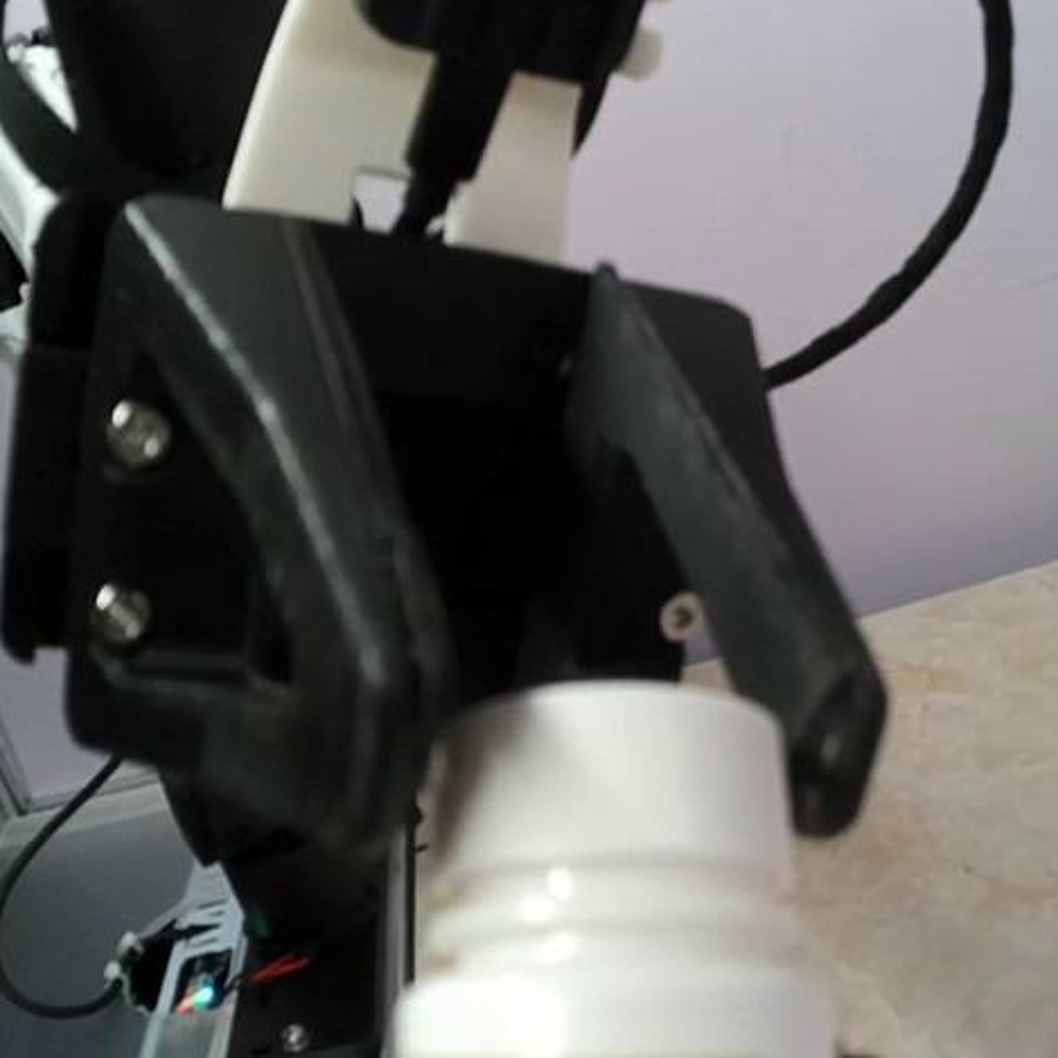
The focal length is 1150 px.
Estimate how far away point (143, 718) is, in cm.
11.3
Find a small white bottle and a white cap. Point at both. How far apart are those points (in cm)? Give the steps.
Small white bottle: pixel (616, 921), depth ≈ 7.4 cm
White cap: pixel (576, 774), depth ≈ 8.0 cm
Gap in the image plane ≈ 0.9 cm
Depth gap = 8.0 - 7.4 = 0.6 cm
Straight-line distance = sqrt(gap in the image plane^2 + depth gap^2) = sqrt(0.9^2 + 0.6^2) = 1.1 cm
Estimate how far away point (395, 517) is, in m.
0.088
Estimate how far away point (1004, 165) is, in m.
0.702
